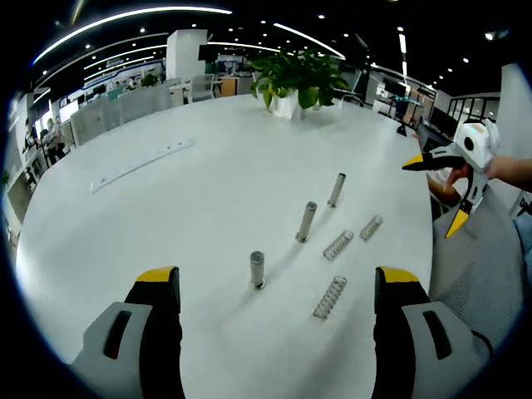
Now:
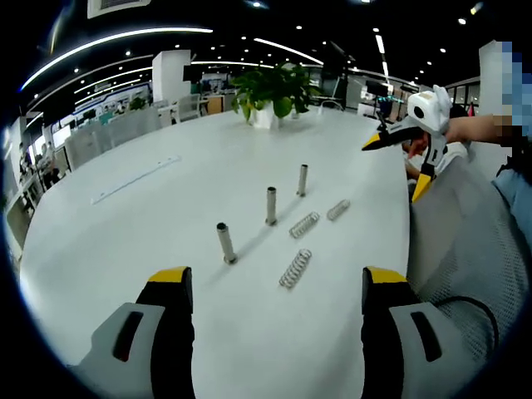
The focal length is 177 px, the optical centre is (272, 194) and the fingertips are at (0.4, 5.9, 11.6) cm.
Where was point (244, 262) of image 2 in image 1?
[273, 286]
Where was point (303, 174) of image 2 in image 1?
[339, 184]
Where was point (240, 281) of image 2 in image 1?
[270, 308]
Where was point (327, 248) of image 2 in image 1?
[360, 274]
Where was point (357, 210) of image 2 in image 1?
[390, 229]
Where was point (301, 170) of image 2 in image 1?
[337, 180]
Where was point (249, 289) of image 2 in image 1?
[280, 320]
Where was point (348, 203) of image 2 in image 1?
[380, 220]
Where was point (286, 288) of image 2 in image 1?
[320, 320]
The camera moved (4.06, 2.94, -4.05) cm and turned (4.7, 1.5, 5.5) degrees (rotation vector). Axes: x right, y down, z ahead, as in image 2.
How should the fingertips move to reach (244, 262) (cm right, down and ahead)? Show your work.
Same point in image 1: (273, 286)
Lens distortion: too large to triangulate
Depth by eye ~ 19.7 cm
Right of the camera ~ -3.3 cm
Down from the camera ~ 8.1 cm
Offset = (right, down, depth) - fingertips = (-3.3, 8.1, 19.7) - (0.4, 5.9, 11.6) = (-3.7, 2.2, 8.1) cm
Would the fingertips close on that exact spot? no
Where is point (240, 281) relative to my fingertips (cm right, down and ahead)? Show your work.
Same point in image 1: (270, 308)
Lens distortion: too large to triangulate
Depth by eye ~ 17.5 cm
Right of the camera ~ -3.6 cm
Down from the camera ~ 9.6 cm
Offset = (right, down, depth) - fingertips = (-3.6, 9.6, 17.5) - (0.4, 5.9, 11.6) = (-4.0, 3.7, 5.9) cm
Would the fingertips close on that exact spot? no
